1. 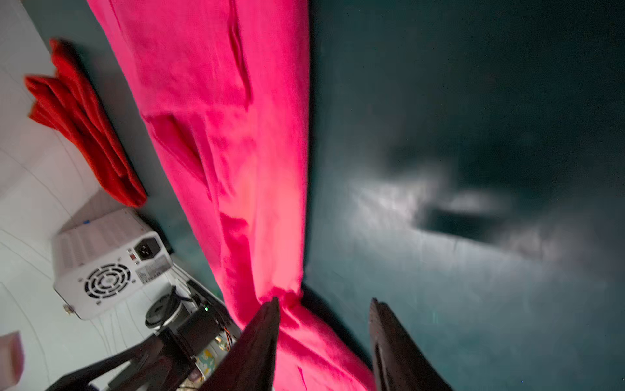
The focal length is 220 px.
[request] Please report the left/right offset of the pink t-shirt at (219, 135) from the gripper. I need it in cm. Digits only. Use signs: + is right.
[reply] -7.0
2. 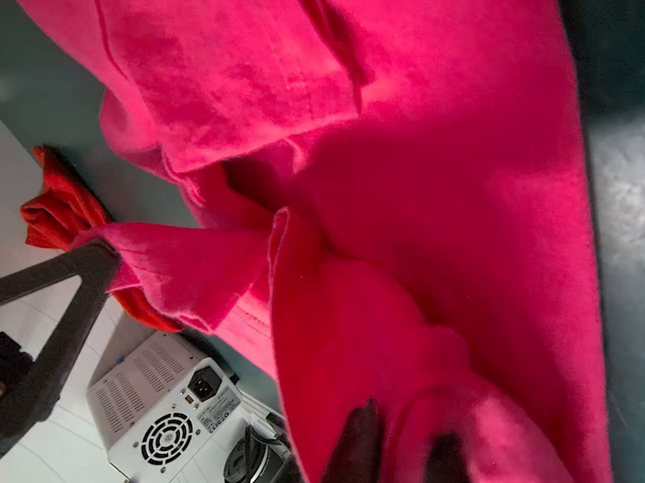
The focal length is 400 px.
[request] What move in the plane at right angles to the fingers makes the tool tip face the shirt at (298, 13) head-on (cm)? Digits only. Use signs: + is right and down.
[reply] (-2.2, -8.4)
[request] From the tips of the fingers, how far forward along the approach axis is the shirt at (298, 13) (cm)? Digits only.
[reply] 5.0
